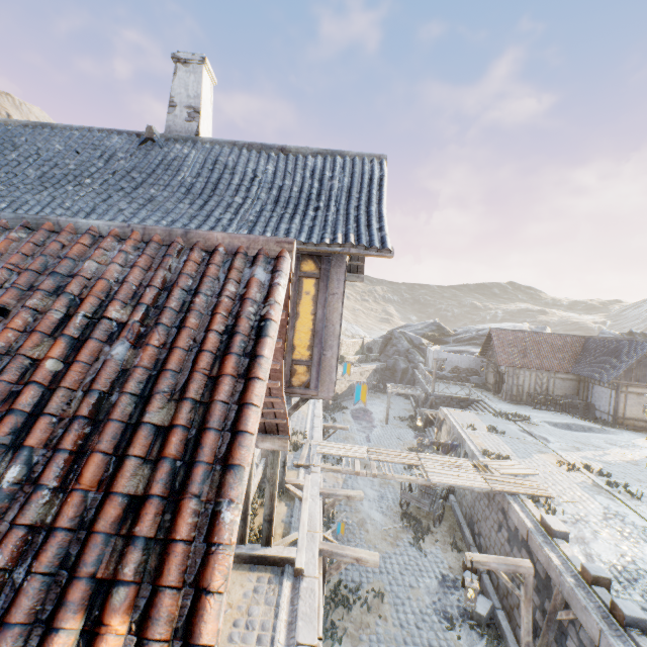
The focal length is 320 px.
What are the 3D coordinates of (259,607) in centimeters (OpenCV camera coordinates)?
(-123, 543, 620)

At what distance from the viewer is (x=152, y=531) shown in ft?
5.84

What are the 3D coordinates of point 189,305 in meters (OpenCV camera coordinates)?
(-1.15, -0.15, 2.78)

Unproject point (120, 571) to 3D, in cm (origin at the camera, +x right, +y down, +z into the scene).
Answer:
(-103, 126, 165)

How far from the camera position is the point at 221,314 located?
2.71 m

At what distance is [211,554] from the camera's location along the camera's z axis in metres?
1.71

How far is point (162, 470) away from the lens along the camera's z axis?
1.94m

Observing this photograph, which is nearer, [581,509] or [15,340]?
[15,340]

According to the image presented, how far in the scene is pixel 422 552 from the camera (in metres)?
12.7

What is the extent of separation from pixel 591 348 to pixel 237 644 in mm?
31383

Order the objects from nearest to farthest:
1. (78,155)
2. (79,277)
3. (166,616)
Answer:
(166,616) < (79,277) < (78,155)

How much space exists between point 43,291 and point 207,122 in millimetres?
8571

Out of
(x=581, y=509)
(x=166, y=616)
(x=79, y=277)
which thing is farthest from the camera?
(x=581, y=509)

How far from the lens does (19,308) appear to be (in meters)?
2.63

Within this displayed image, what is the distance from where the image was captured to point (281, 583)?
22.2 ft

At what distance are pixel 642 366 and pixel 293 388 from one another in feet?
87.6

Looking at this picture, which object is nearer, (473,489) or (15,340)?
(15,340)

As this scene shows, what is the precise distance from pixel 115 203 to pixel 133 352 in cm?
583

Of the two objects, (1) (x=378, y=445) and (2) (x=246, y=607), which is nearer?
(2) (x=246, y=607)

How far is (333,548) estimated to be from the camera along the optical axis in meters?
7.78

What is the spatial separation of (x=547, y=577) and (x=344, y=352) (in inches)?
1280

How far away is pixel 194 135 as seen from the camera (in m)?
8.70

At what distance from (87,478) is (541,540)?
11.4 m
